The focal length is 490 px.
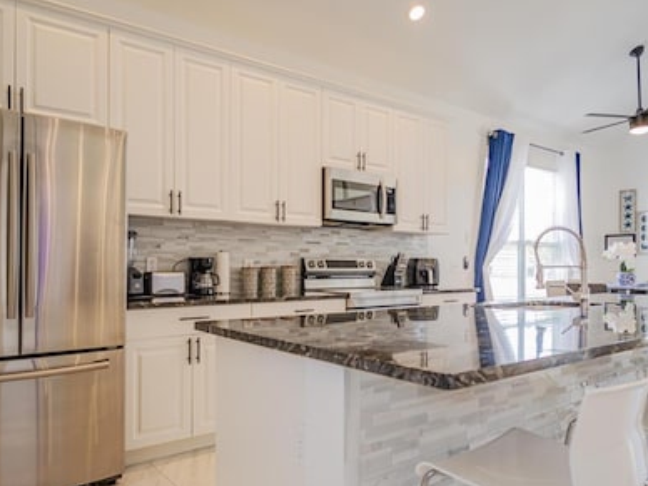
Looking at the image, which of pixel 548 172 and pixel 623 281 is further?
pixel 548 172

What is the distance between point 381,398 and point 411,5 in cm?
335

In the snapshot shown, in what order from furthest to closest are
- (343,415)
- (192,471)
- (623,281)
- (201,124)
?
(623,281)
(201,124)
(192,471)
(343,415)

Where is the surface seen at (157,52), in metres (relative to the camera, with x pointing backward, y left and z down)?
(-3.14, 0.99, -1.13)

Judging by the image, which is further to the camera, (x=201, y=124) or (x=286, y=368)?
(x=201, y=124)

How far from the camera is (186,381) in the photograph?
2834 millimetres

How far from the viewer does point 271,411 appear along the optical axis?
1369mm

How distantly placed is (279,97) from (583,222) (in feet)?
15.0

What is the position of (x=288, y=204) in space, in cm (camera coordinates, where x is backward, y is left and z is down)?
(-361, 25, -27)

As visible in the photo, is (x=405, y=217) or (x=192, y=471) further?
(x=405, y=217)

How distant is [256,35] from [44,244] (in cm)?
221

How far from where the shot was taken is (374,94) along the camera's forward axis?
13.4 ft

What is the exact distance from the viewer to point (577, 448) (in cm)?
86

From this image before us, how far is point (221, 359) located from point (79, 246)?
1172mm

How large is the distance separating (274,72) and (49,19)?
136cm

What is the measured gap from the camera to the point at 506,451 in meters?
1.17

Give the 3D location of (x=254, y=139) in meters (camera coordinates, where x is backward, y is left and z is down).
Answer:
(-3.47, 0.47, -0.70)

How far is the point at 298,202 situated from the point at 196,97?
0.97 metres

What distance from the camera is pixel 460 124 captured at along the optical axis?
5079 mm

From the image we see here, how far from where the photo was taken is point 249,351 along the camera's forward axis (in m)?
1.47

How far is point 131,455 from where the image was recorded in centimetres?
269

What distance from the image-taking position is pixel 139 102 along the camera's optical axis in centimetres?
305

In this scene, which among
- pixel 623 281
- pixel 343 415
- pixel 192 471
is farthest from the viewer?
pixel 623 281
